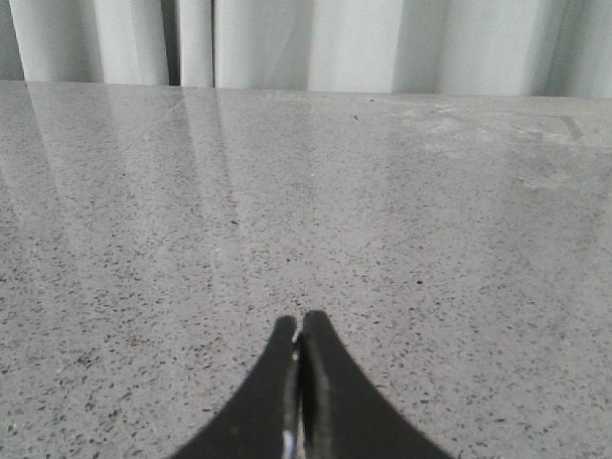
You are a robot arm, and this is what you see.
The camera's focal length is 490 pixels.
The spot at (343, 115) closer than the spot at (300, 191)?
no
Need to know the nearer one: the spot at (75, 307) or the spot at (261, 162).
spot at (75, 307)
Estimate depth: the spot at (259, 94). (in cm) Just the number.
61.8
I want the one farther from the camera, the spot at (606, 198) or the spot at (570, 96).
spot at (570, 96)
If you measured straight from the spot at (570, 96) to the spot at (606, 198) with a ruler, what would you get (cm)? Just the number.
32.7
